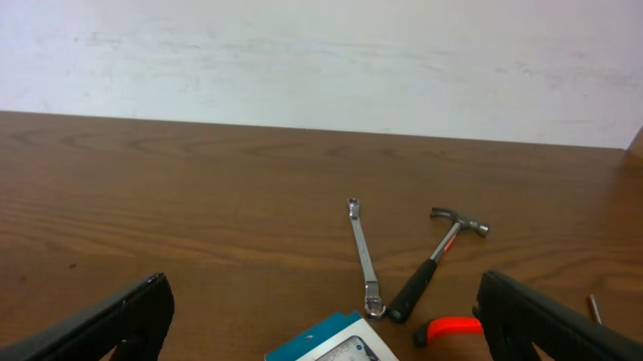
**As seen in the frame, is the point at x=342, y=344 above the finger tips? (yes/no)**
No

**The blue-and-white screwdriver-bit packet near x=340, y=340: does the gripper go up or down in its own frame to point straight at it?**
Down

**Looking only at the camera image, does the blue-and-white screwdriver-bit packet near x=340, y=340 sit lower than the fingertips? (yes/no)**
Yes

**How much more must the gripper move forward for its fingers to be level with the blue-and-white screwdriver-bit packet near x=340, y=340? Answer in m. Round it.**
Roughly 0.10 m

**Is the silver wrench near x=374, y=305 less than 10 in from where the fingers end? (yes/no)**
Yes

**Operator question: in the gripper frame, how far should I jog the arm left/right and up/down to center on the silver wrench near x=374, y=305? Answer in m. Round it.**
0.05 m to the right / 0.15 m down

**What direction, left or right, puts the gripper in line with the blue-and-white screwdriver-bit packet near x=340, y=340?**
Right

